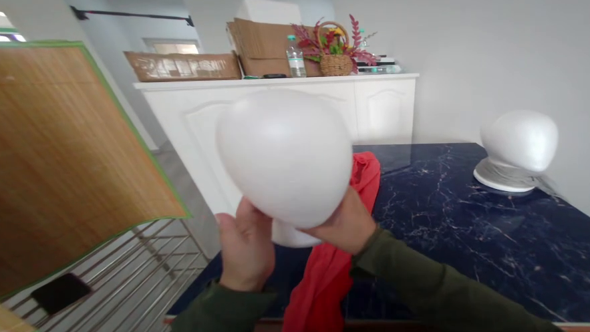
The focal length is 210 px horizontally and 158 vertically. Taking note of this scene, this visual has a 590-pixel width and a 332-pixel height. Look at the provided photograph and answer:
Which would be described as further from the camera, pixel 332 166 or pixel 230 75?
pixel 230 75

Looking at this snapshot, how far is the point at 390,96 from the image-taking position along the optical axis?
1.005m

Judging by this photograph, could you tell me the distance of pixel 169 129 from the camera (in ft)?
3.123

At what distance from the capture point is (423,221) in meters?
0.451

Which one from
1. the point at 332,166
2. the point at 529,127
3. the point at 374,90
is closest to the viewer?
the point at 332,166

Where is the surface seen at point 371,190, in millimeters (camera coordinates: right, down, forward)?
(215, 97, 583)

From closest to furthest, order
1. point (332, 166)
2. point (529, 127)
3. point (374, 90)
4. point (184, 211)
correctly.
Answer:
point (332, 166), point (529, 127), point (374, 90), point (184, 211)

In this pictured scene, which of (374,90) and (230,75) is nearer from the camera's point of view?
(230,75)

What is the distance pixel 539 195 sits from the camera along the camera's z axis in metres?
0.421

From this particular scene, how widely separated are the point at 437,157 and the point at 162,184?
1.083 metres

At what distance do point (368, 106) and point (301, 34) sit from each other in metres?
0.513

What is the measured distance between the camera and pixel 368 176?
65.8 cm

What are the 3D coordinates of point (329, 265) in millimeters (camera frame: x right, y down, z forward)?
(64, 223, 392)

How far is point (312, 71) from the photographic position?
0.959 meters

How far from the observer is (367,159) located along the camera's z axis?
2.448ft

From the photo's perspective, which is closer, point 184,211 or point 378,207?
point 378,207

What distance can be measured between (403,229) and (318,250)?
191mm

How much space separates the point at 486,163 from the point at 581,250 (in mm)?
313

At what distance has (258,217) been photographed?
30.5 cm

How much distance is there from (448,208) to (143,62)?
43.99 inches

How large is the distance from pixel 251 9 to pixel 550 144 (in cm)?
123.1

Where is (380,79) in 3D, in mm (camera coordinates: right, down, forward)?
(411, -569, 921)

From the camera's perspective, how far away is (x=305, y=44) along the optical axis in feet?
2.785
